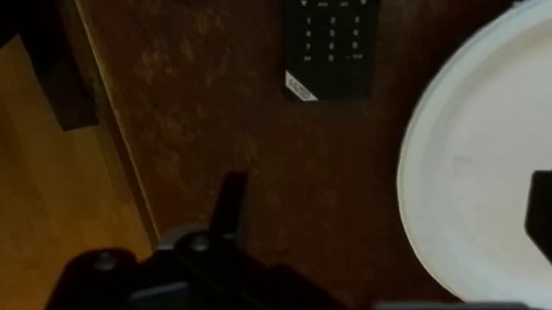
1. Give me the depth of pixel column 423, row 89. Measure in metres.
0.348 metres
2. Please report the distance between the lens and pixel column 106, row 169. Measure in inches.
47.9 inches
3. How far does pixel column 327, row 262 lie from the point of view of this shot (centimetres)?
41.6 centimetres
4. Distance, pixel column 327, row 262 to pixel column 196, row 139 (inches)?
5.9 inches
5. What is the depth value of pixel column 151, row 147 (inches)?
13.7 inches
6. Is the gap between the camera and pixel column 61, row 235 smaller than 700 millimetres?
no
